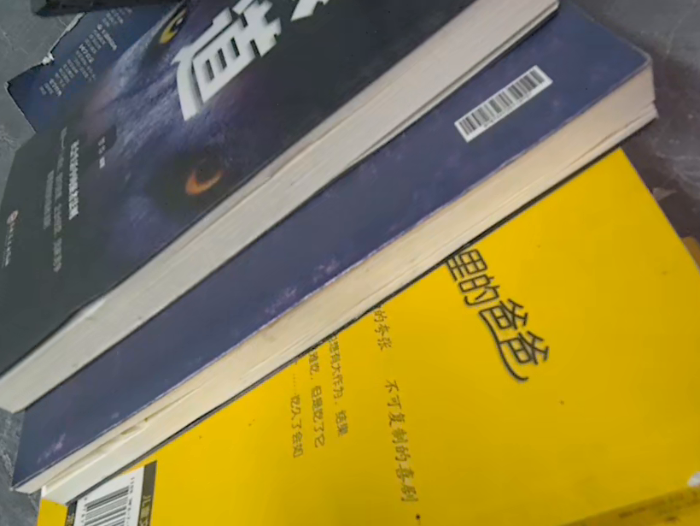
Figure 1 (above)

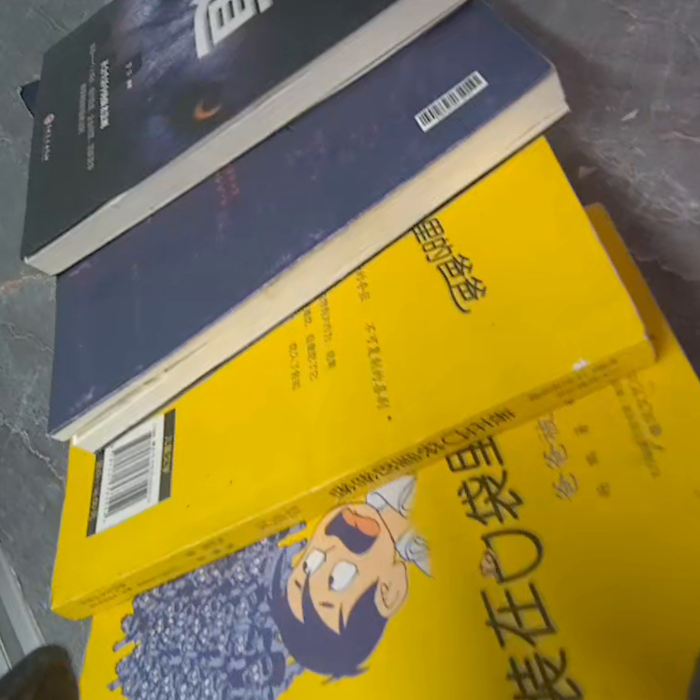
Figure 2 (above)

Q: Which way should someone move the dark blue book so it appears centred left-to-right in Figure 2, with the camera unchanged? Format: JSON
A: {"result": "right"}
